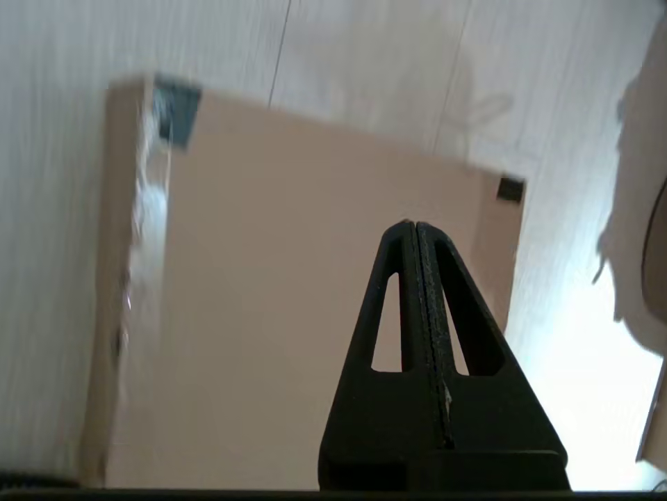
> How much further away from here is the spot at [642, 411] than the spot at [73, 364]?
55.9 centimeters
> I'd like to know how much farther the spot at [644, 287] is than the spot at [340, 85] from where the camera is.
38.9 centimeters
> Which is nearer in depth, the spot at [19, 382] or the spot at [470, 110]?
the spot at [19, 382]
